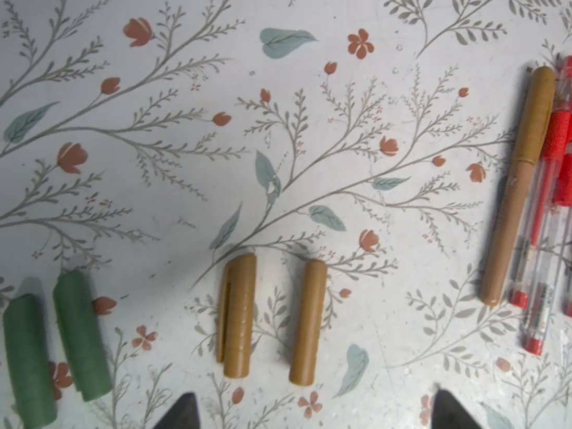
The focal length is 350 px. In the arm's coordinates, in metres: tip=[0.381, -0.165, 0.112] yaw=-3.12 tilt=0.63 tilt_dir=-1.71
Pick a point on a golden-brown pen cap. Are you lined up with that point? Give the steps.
Golden-brown pen cap: pixel (234, 329)
Going straight down, the gripper lands at: (293, 345)
Error right in the picture ≈ -0.030 m
Error up in the picture ≈ 0.008 m
Picture right, in the arm's axes = (cos(yaw), sin(yaw)) = (cos(-3.12), sin(-3.12)) = (-1.000, -0.022)
Picture up, in the arm's axes = (-sin(yaw), cos(yaw)) = (0.022, -1.000)
Move = error right · picture right + error up · picture up = -0.030 · (-1.000, -0.022) + 0.008 · (0.022, -1.000) = (0.030, -0.007) m
New position = tip + move = (0.381, -0.165) + (0.030, -0.007) = (0.411, -0.172) m
Distance to move = √(0.030² + (-0.007)²) = 0.031 m
Lined up (within 0.02 m)? 0.031 ≥ 0.02, so no
